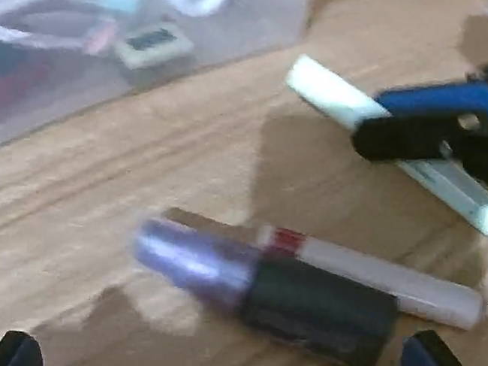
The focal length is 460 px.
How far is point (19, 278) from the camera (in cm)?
15.6
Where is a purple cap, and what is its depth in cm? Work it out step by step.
Position in the image: (212, 267)
Edges: (184, 289), (204, 232)
Span in pixels = √((204 − 184)² + (289 − 232)²) = 60 px
True span ≈ 2.0 cm
Depth = focal length × true span / span in pixels = 460 × 2.0 / 60 = 15.3 cm
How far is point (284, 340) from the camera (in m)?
0.14
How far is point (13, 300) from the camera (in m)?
0.15
